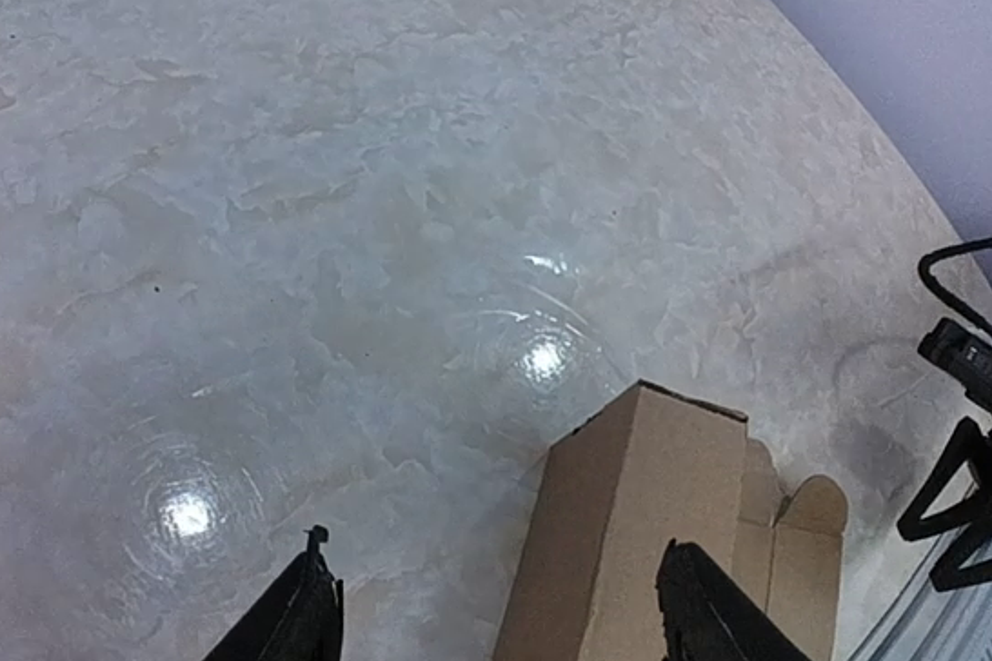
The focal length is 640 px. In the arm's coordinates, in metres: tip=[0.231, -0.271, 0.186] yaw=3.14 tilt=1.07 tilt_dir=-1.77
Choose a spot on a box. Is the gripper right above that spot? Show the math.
Box: pixel (664, 467)
Spot straight below the gripper: (358, 610)
Error right in the picture ≈ 0.092 m
Error up in the picture ≈ 0.045 m
Picture right, in the arm's axes = (cos(yaw), sin(yaw)) = (cos(3.14), sin(3.14)) = (-1.000, 0.002)
Picture up, in the arm's axes = (-sin(yaw), cos(yaw)) = (-0.002, -1.000)
Move = error right · picture right + error up · picture up = 0.092 · (-1.000, 0.002) + 0.045 · (-0.002, -1.000) = (-0.092, -0.045) m
Goal = tip + move = (0.231, -0.271) + (-0.092, -0.045) = (0.139, -0.316) m
Distance to move = √((-0.092)² + (-0.045)²) = 0.102 m
Lined up (within 0.02 m)? 0.102 ≥ 0.02, so no
